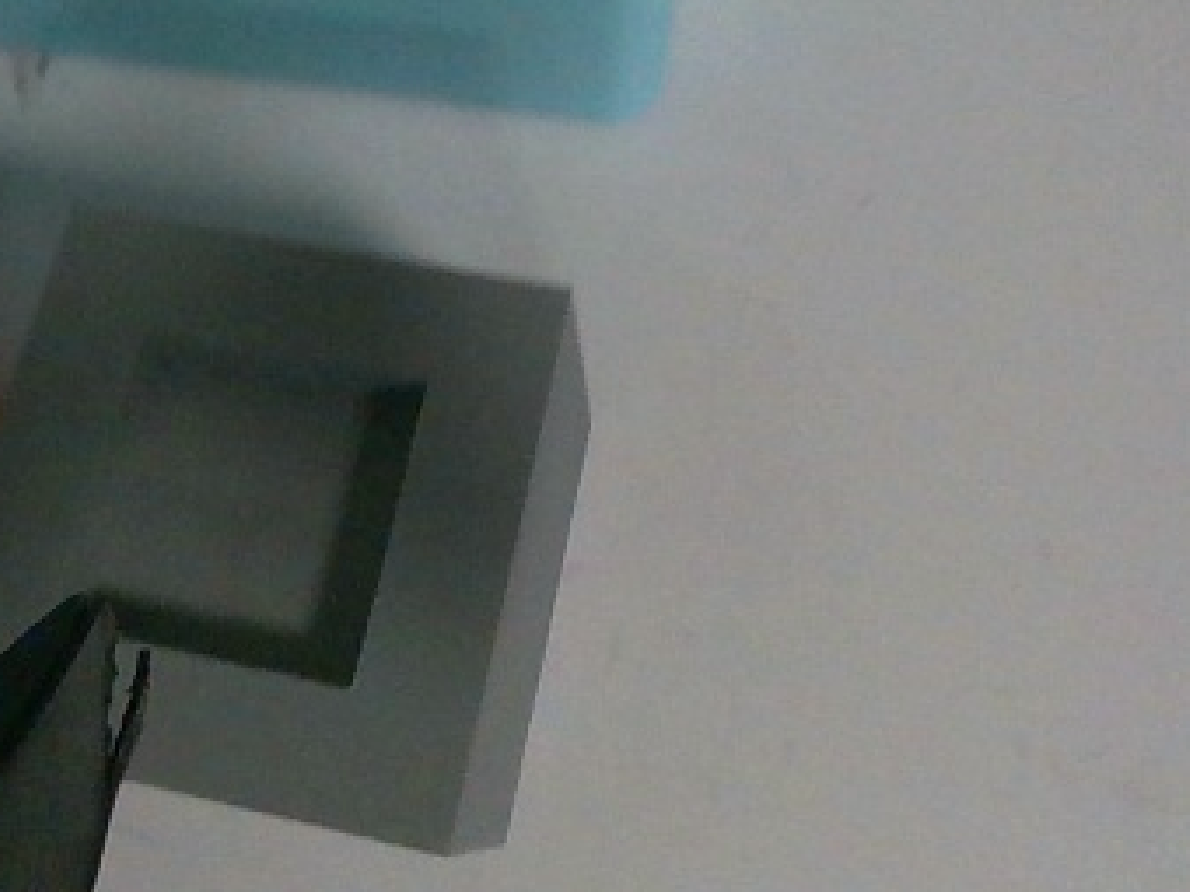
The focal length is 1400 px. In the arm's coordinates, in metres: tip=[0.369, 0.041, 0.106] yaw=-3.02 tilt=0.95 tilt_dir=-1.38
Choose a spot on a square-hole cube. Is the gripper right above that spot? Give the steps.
Square-hole cube: pixel (491, 557)
Spot straight below the gripper: (625, 809)
Gap right in the image ≈ -0.020 m
Gap up in the image ≈ 0.031 m
Image right, in the arm's axes = (cos(yaw), sin(yaw)) = (cos(-3.02), sin(-3.02)) = (-0.993, -0.121)
Image up, in the arm's axes = (-sin(yaw), cos(yaw)) = (0.121, -0.993)
Move = gap right × image right + gap up × image up = -0.020 × (-0.993, -0.121) + 0.031 × (0.121, -0.993) = (0.024, -0.028) m
Target = tip + move = (0.369, 0.041) + (0.024, -0.028) = (0.393, 0.013) m
Distance to move = √(0.024² + (-0.028)²) = 0.037 m
Lined up (within 0.02 m)? 0.037 ≥ 0.02, so no
